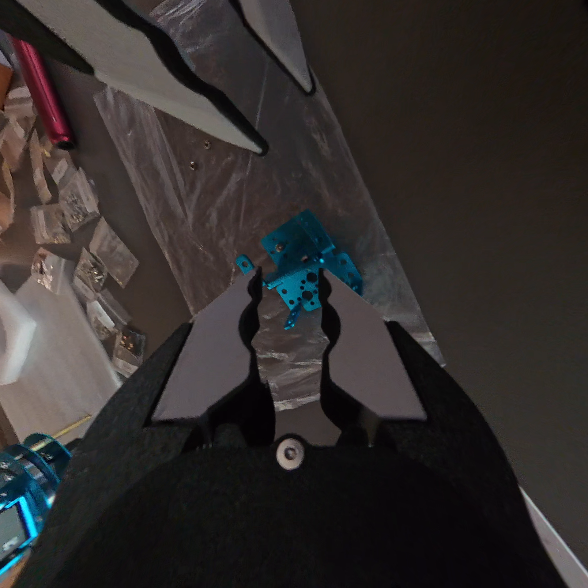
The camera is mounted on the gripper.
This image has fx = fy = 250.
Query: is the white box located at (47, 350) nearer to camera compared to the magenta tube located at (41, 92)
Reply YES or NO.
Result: NO
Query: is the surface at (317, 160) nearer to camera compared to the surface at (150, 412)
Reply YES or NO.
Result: NO
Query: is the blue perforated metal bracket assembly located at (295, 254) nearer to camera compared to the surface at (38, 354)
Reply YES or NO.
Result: YES
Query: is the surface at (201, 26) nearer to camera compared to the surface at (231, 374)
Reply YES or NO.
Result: NO
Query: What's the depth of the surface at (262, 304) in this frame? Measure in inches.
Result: Approx. 7.8 inches
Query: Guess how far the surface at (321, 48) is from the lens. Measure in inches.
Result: Approx. 6.0 inches
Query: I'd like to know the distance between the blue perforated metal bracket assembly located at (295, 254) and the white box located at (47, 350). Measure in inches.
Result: Approx. 13.9 inches
